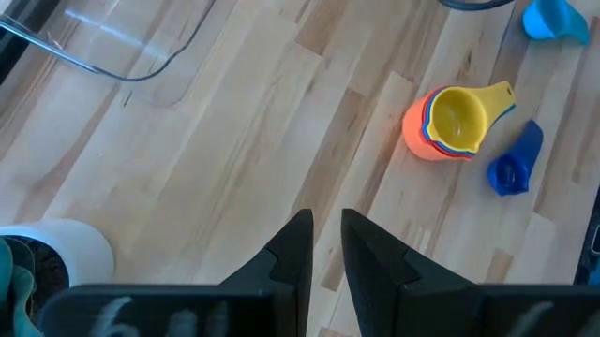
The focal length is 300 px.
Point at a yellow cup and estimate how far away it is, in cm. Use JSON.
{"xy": [463, 111], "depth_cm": 35.4}
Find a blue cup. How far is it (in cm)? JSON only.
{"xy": [511, 168], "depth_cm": 40.2}
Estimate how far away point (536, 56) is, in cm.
44.4
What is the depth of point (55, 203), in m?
0.30
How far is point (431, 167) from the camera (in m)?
0.39
